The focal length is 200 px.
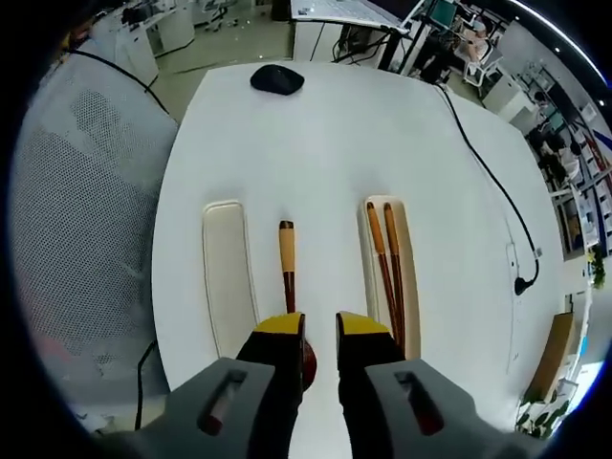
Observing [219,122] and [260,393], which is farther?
[219,122]

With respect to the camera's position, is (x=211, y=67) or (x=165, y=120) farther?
(x=211, y=67)

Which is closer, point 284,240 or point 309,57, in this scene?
point 284,240

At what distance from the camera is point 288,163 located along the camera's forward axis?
25.0 centimetres

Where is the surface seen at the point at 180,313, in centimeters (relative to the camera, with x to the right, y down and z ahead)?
(-15.3, 10.2, 17.6)

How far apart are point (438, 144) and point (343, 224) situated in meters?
0.255

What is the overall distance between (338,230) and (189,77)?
2291 millimetres

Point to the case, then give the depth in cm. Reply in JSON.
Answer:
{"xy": [409, 277], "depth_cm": 20.1}

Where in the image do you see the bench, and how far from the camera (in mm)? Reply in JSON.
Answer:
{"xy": [316, 134], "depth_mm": 271}

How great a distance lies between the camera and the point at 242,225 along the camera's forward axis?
0.217 m

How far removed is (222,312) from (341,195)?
0.193m

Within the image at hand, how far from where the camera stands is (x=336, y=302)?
20.3cm

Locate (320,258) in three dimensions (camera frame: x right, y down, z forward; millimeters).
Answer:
(6, 38, 217)

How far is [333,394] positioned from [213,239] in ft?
0.738

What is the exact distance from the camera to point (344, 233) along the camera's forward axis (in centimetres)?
22.9

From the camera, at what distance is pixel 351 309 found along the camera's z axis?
0.202 m

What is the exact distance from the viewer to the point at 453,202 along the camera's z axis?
26.6 centimetres

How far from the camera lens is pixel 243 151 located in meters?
0.250

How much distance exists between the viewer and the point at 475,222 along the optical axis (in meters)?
0.261
